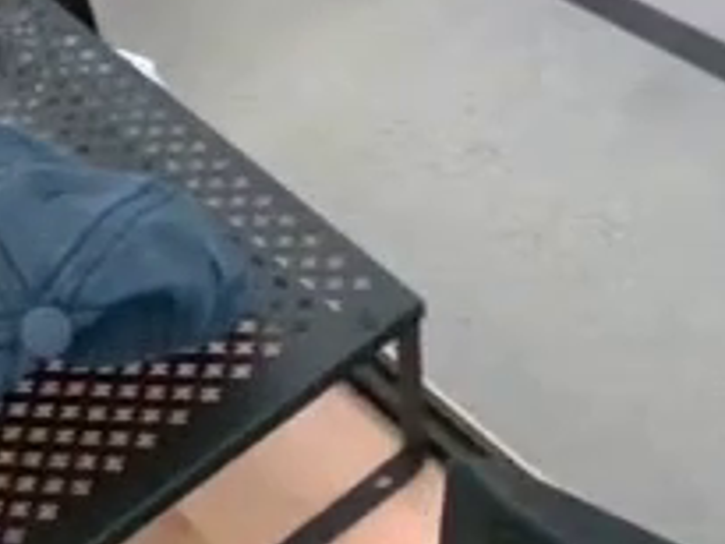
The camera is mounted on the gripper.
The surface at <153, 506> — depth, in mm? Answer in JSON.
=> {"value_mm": 431}
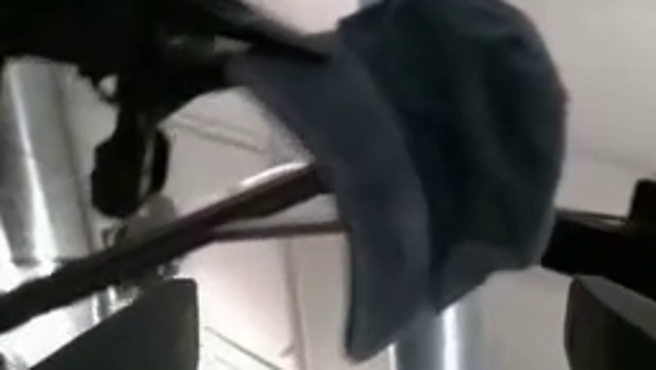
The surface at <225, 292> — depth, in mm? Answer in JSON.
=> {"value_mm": 4304}
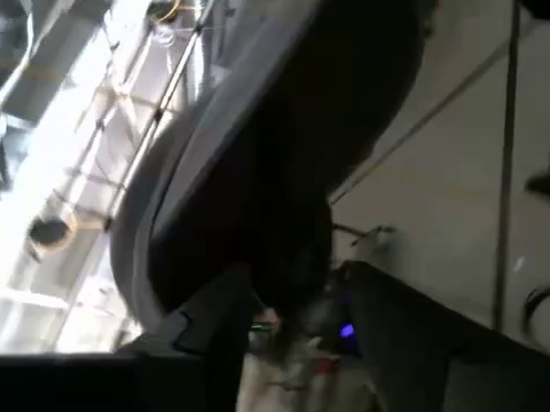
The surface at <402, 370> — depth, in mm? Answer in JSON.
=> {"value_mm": 74}
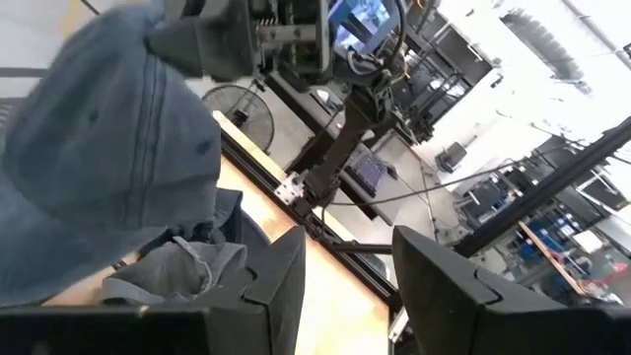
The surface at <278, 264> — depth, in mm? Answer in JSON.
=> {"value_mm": 75}
